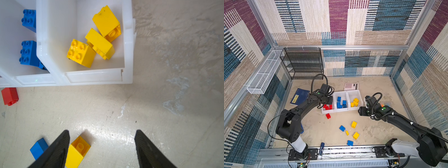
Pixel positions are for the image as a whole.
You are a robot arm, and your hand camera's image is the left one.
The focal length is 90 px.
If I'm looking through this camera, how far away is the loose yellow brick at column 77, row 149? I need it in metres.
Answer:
Roughly 0.163 metres.
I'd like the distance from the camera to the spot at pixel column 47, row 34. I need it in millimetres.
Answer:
Roughly 121 millimetres.
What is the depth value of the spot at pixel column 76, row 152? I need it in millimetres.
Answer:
Roughly 161 millimetres.
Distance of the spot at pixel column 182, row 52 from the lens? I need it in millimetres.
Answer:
Roughly 163 millimetres.
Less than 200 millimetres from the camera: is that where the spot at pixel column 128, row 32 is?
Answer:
Yes.
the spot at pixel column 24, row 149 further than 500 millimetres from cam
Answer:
No.
